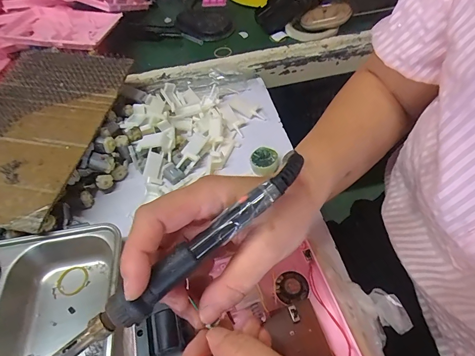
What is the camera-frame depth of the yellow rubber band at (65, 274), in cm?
32.9
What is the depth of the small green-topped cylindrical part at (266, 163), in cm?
39.6
